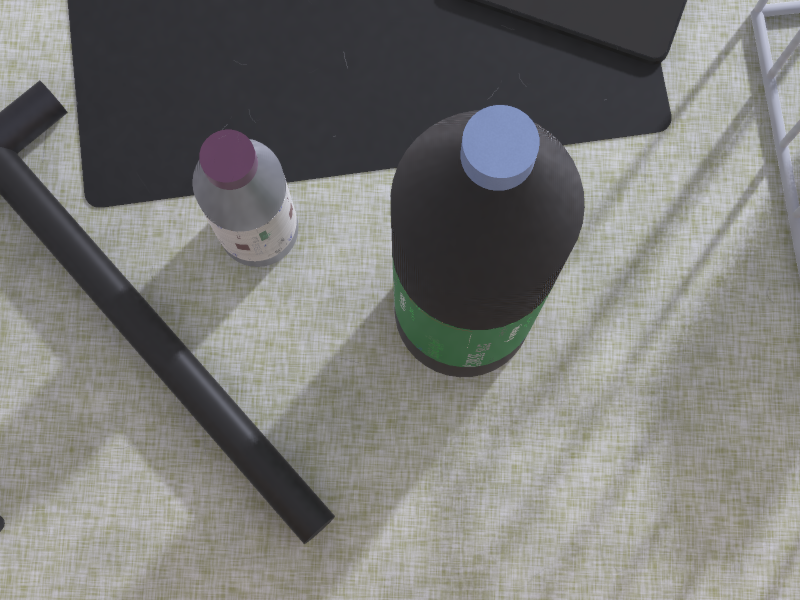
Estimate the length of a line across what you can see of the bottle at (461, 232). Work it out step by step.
Real span ≈ 8.5 cm
Edge pixels: (390, 195), (555, 281)
Apparent span = √((555 − 390)² + (281 − 195)²) = 186 px
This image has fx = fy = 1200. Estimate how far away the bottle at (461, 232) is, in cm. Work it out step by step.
Depth = focal length × real span ÷ apparent span = 1200 × 8.5 ÷ 186 = 54.8 cm
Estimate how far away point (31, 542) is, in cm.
73.8
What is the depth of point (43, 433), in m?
0.753
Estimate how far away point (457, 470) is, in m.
0.747
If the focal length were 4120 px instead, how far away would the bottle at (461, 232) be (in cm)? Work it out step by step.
Depth = focal length × real span ÷ apparent span = 4120 × 8.5 ÷ 186 = 188.3 cm
